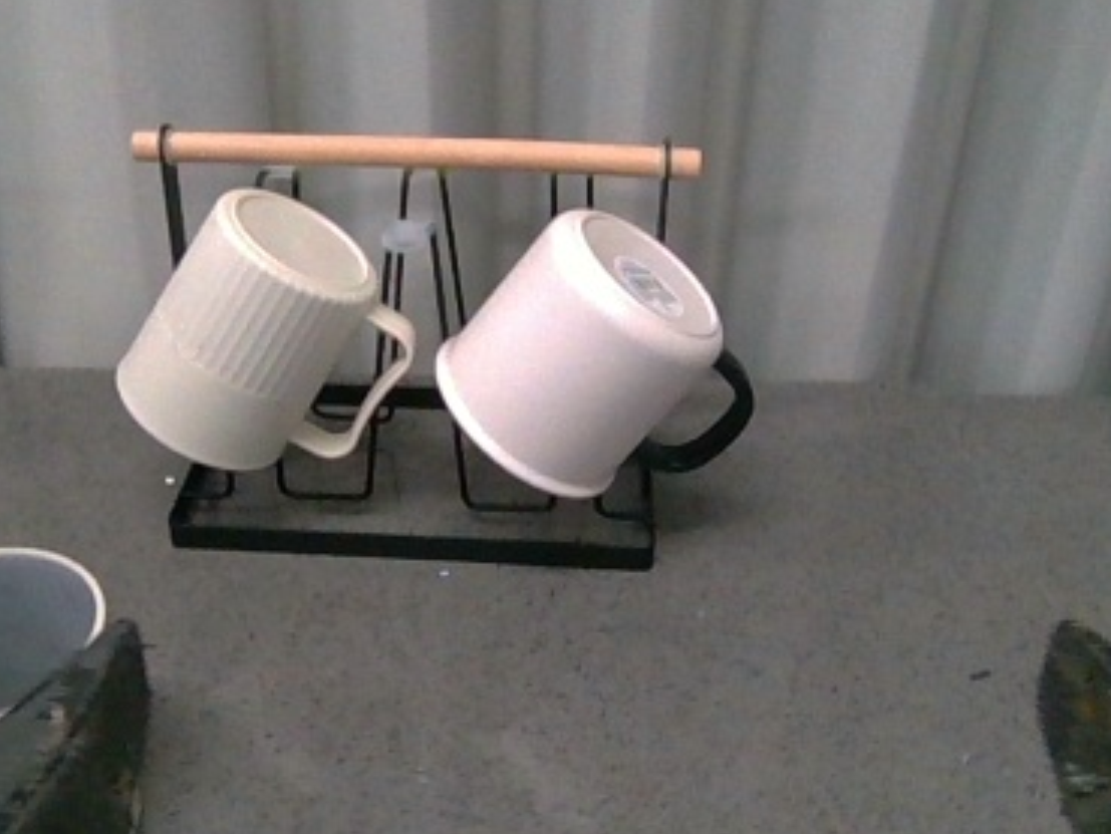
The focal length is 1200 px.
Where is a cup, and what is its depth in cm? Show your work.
Position in the image: (266, 299)
Edge pixels: (200, 463), (344, 233)
Size in the image = sqrt((344 - 200)^2 + (463 - 233)^2) = 271 px
True size: about 11.6 cm
Depth = focal length * true size / size in the image = 1200 * 11.6 / 271 = 51.4 cm
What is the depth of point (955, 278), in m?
0.71
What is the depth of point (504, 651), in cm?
50.5
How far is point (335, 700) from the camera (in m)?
0.48
